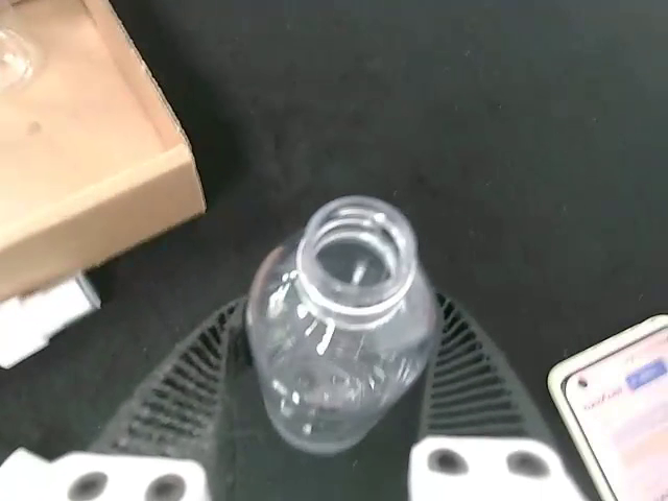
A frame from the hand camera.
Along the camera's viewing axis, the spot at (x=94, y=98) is 230 mm out.
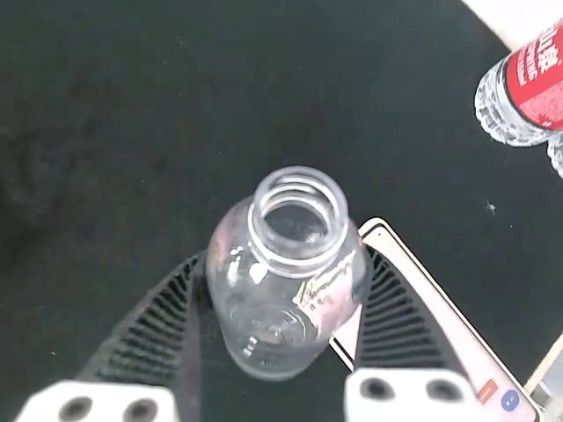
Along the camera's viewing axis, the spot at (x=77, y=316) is 221 mm out.
